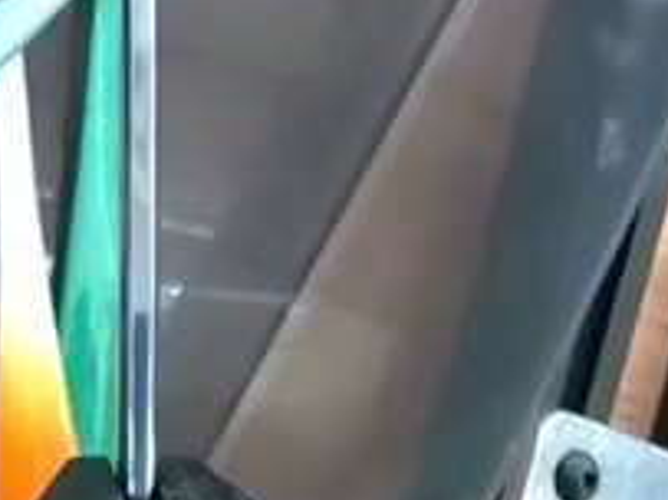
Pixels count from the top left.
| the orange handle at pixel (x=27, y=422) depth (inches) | 6 |
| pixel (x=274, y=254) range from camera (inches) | 7 |
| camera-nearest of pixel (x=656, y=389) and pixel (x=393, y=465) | pixel (x=393, y=465) |
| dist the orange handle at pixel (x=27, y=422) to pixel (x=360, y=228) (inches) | 3 |
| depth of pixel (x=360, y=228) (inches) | 8 |
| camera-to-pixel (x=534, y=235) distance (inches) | 8 |
